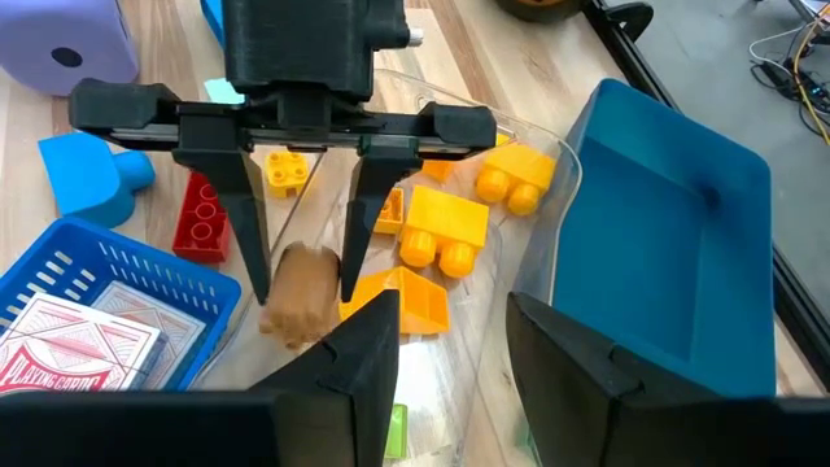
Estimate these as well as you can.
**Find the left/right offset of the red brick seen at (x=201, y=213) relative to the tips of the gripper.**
Estimate: 6.5 in to the left.

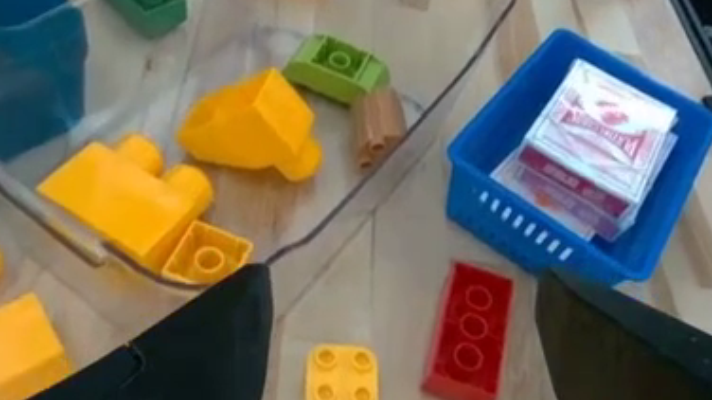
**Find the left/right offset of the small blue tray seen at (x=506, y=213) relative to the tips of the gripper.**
Estimate: 2.7 in to the right.

